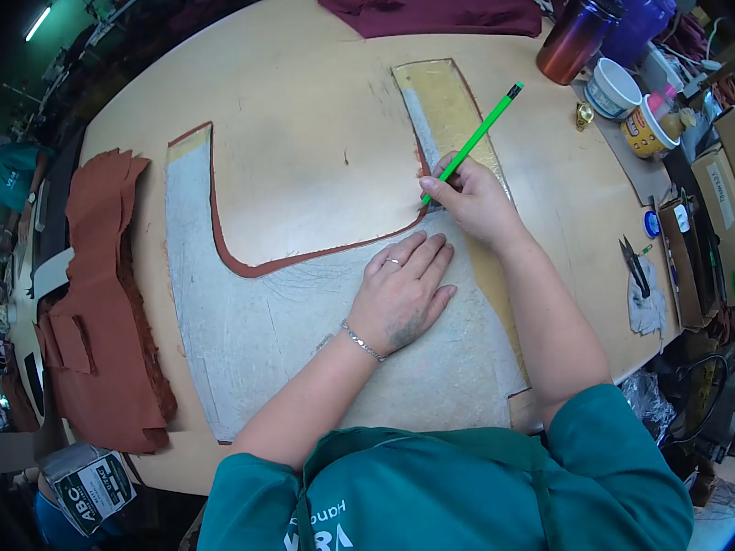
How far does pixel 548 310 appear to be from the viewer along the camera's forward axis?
219 millimetres

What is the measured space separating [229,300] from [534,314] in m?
0.34

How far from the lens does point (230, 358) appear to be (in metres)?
0.32

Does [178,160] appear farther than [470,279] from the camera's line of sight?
Yes

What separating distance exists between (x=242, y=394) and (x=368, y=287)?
0.724ft

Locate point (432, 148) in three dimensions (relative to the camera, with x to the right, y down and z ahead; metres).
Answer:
(0.078, -0.154, 0.313)

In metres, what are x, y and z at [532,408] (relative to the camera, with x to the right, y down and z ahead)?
(0.209, 0.170, 0.285)

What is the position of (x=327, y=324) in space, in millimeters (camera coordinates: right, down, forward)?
(-45, 56, 316)

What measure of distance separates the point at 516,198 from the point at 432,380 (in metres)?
0.24

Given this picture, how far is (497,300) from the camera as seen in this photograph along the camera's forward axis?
297mm

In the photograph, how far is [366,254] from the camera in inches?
12.31

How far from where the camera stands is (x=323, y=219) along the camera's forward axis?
0.32 m

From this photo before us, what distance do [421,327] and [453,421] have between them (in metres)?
0.13

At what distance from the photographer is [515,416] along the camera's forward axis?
0.28 m

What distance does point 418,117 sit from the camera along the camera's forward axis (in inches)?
12.45

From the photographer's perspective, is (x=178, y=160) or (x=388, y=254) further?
(x=178, y=160)

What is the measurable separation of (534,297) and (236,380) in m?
0.35

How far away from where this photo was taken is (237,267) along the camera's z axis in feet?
1.07

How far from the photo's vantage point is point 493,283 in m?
0.30

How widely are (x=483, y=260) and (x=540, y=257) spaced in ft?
0.27
